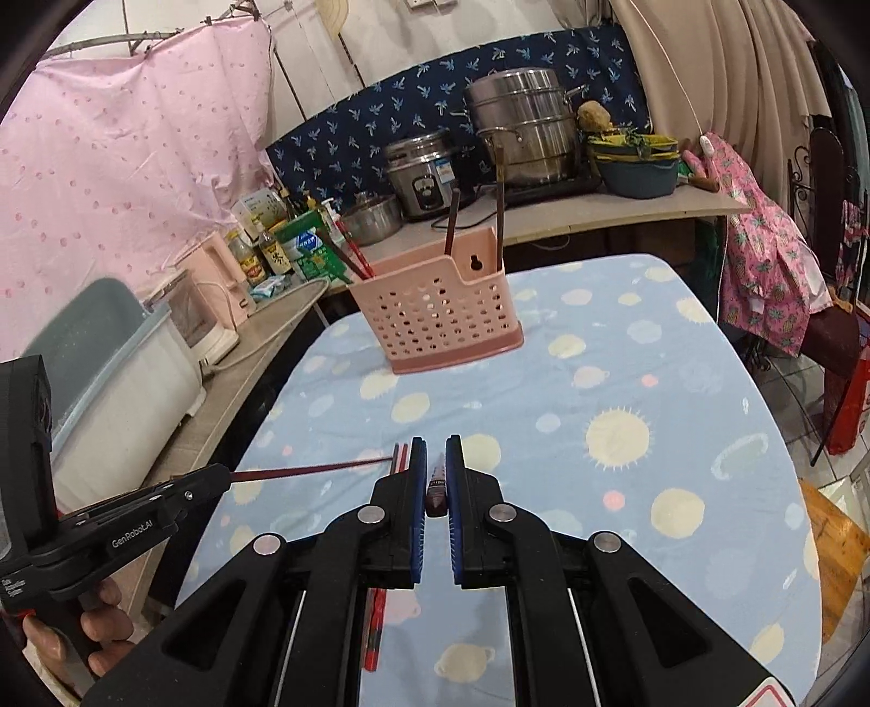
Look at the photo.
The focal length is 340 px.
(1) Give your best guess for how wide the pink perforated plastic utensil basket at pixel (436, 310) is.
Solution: 178 millimetres wide.
